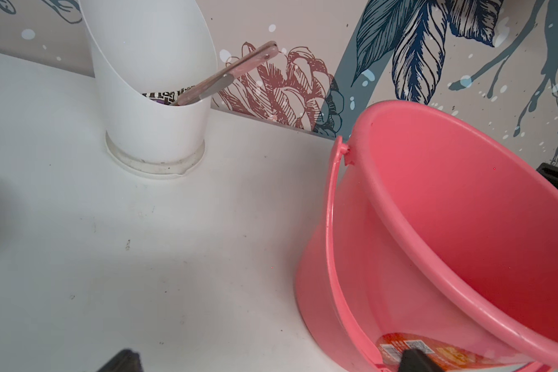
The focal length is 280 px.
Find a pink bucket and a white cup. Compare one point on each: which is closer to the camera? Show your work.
Pink bucket: pixel (418, 262), depth ≈ 13.8 cm
White cup: pixel (153, 51), depth ≈ 31.0 cm
Depths: 13.8 < 31.0
Answer: pink bucket
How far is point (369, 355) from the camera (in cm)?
19.5
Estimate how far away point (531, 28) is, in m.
0.470
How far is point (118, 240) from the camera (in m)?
0.278
